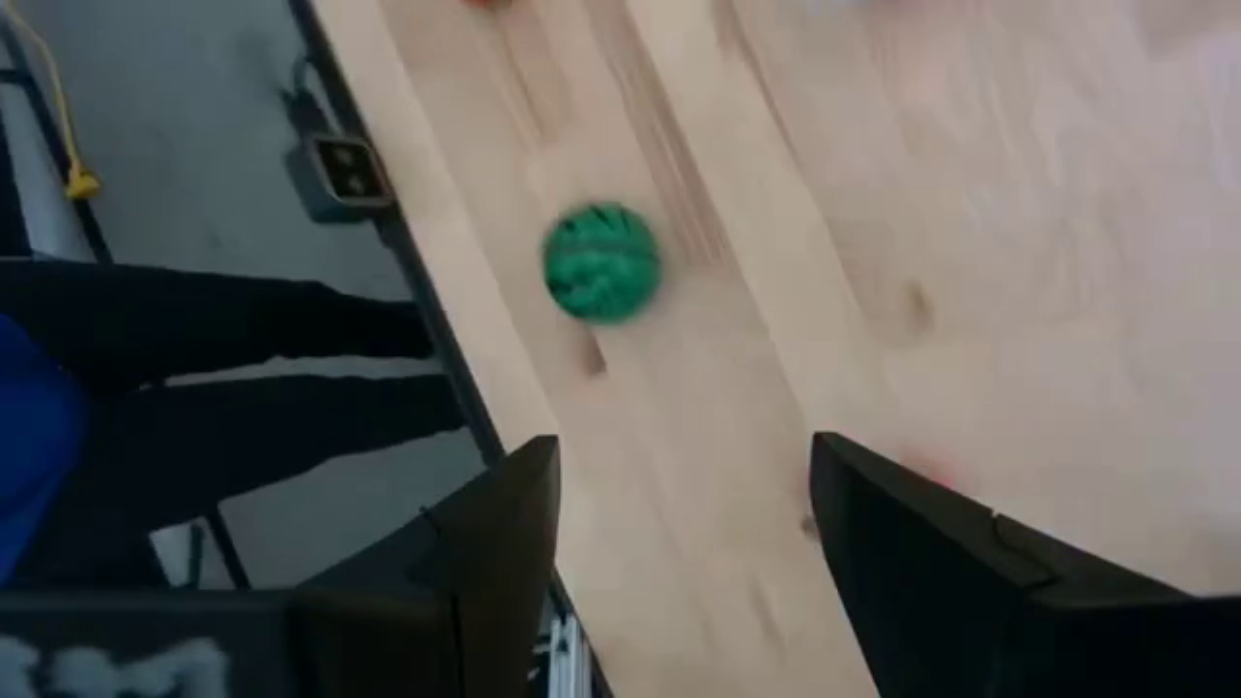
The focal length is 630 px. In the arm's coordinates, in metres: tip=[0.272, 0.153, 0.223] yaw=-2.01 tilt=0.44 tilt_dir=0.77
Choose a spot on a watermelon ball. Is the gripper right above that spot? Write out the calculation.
Watermelon ball: pixel (602, 253)
Going straight down, the gripper lands at: (830, 305)
Gap right in the image ≈ -0.099 m
Gap up in the image ≈ 0.025 m
Image right, in the arm's axes = (cos(yaw), sin(yaw)) = (cos(-2.01), sin(-2.01)) = (-0.425, -0.905)
Image up, in the arm's axes = (-sin(yaw), cos(yaw)) = (0.905, -0.425)
Move = gap right × image right + gap up × image up = -0.099 × (-0.425, -0.905) + 0.025 × (0.905, -0.425) = (0.065, 0.079) m
New position = tip + move = (0.272, 0.153) + (0.065, 0.079) = (0.337, 0.232) m
Distance to move = √(0.065² + 0.079²) = 0.102 m
Lined up (within 0.02 m)? 0.102 ≥ 0.02, so no
